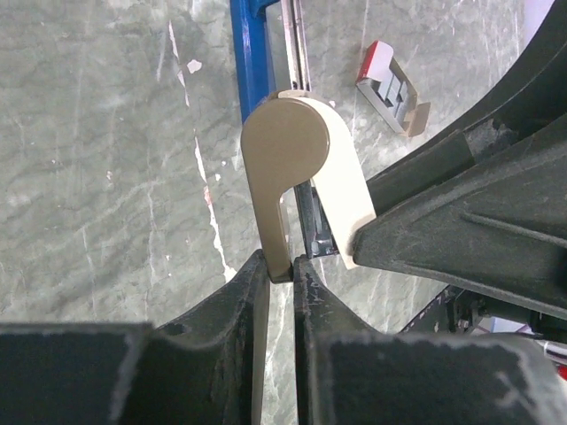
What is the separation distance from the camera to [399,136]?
1.135 ft

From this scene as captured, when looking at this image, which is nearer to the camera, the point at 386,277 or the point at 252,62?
the point at 252,62

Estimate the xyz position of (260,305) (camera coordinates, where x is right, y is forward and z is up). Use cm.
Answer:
(-0.6, 10.6, -2.6)

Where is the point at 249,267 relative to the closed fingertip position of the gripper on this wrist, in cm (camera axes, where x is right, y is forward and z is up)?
(-1.1, -2.5, 0.1)

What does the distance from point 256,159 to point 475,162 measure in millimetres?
83

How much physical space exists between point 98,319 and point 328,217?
12.6 cm

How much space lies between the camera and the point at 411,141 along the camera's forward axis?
1.182 ft

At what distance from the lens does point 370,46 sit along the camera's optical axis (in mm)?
299

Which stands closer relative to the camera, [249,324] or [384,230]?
[249,324]

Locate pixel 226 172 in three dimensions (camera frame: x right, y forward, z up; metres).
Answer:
(-0.033, 0.223, 0.023)

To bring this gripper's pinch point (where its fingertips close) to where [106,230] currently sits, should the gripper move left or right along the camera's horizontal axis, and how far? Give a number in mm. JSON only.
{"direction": "left", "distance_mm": 82}

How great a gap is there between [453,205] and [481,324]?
0.454 m

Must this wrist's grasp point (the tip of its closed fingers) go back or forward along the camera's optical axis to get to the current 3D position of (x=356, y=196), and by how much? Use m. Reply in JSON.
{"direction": "back", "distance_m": 0.030}

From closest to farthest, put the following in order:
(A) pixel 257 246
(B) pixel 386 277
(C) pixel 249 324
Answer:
(C) pixel 249 324 < (A) pixel 257 246 < (B) pixel 386 277

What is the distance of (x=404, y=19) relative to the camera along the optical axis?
0.339 meters

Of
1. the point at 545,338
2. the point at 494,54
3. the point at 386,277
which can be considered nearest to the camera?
the point at 386,277

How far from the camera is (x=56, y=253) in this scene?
0.167 m

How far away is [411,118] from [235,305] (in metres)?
0.296

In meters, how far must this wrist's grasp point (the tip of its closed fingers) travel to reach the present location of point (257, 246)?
0.094

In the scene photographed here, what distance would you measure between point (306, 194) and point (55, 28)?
129 millimetres

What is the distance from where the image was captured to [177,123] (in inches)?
7.89

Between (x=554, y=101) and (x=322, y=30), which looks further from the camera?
(x=322, y=30)

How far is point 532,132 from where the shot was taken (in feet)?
0.444

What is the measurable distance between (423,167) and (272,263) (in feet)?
0.217

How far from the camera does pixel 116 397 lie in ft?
0.104

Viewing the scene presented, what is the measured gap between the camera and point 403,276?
36.8cm

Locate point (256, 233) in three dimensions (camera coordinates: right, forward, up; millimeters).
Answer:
(-17, 241, -13)
